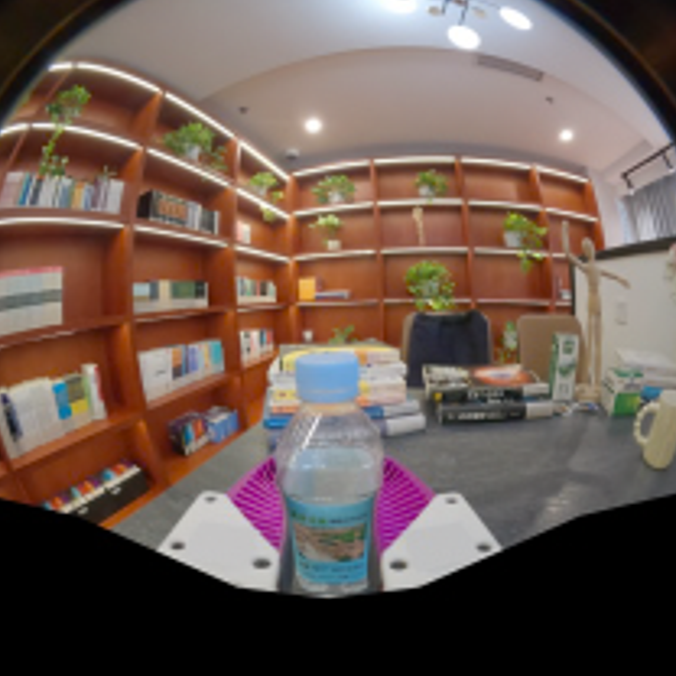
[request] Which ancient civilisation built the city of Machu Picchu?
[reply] The Inca civilisation
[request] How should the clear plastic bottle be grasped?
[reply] Gently around its body, without crushing it
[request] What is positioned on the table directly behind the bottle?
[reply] A stack of books is on the table directly behind the bottle.
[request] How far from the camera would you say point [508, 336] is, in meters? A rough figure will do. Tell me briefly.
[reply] Depth: 2.1 m.
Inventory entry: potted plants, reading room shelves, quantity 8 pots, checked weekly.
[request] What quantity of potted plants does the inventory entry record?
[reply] 8 pots
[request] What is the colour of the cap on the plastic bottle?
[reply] Light blue
